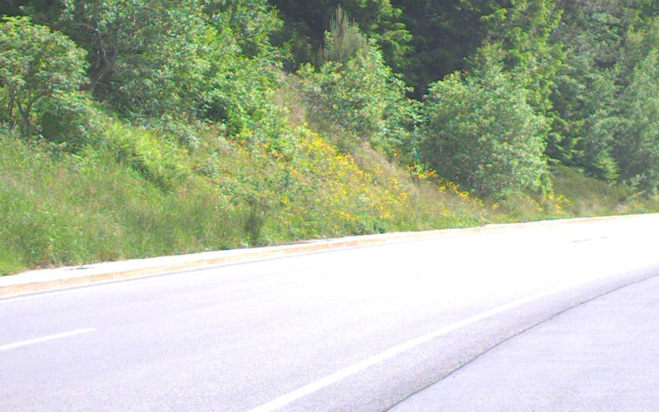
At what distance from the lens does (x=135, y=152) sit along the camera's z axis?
139 ft

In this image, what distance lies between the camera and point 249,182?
4747 centimetres

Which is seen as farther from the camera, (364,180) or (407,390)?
(364,180)

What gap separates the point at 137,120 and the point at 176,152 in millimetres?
1798

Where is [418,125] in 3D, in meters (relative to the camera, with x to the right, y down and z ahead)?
(2.92, -2.61, 70.25)

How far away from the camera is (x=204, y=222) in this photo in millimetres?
41088

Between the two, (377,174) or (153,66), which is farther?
(377,174)

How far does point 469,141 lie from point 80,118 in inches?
1064

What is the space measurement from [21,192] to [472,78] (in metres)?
32.3

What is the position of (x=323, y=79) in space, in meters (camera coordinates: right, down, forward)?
(-0.17, -3.48, 59.66)

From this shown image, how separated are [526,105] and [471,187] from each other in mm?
4248

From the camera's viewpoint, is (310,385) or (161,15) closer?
(310,385)

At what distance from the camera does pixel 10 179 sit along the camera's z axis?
3626cm

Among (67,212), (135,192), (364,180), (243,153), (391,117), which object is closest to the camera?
(67,212)

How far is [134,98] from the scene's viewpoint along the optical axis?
48219 millimetres

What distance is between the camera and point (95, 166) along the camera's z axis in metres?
40.5

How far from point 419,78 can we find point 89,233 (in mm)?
33874

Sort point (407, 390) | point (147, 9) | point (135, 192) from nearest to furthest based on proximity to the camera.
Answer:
point (407, 390) → point (135, 192) → point (147, 9)

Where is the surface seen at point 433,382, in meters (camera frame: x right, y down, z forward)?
(0.68, 1.15, 14.10)

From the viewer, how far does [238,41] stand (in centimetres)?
5330

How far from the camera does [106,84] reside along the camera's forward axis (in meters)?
46.7

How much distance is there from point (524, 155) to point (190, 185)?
79.8ft

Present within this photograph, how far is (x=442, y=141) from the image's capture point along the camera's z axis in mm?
68760
